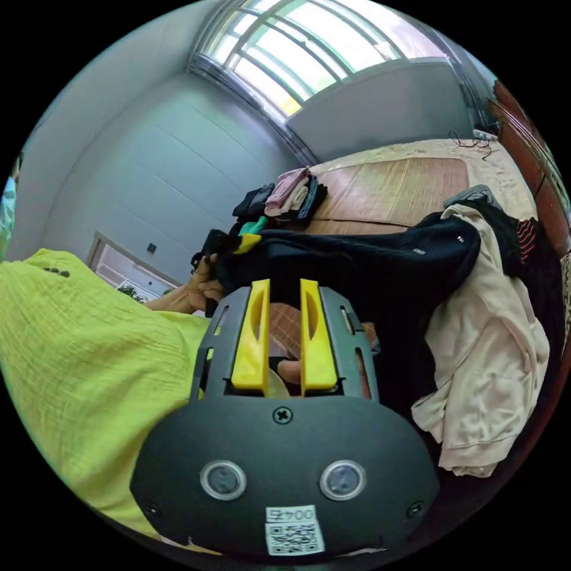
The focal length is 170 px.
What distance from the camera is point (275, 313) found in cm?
76.3

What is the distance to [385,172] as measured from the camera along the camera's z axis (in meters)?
0.716

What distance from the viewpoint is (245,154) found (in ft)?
5.528

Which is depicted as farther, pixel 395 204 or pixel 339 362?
pixel 395 204

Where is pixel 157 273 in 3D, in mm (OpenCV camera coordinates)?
(-1506, -198, 1598)

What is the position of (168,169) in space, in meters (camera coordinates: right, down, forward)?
(-1.334, -1.355, 1.280)

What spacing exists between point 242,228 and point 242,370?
1297 millimetres

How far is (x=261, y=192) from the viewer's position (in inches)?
45.21

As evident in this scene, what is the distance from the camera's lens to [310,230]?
907 mm

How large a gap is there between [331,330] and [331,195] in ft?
3.599

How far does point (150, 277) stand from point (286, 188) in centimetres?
181.1

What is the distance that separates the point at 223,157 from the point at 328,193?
1537 mm

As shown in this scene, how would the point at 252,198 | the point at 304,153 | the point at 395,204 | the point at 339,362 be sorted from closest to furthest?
the point at 339,362
the point at 395,204
the point at 252,198
the point at 304,153

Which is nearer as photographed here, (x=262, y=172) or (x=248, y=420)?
(x=248, y=420)

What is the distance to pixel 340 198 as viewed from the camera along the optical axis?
874mm

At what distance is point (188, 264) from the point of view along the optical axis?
1.755 m

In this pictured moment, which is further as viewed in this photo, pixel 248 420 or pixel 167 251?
pixel 167 251

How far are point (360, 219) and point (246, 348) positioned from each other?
806 millimetres

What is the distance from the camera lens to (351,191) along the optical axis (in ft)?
2.737

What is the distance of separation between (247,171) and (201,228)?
3.070ft

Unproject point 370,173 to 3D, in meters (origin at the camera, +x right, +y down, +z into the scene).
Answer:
(0.509, -0.708, 0.796)

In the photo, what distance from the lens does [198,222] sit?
5.519 feet

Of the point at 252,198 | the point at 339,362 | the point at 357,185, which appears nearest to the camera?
the point at 339,362
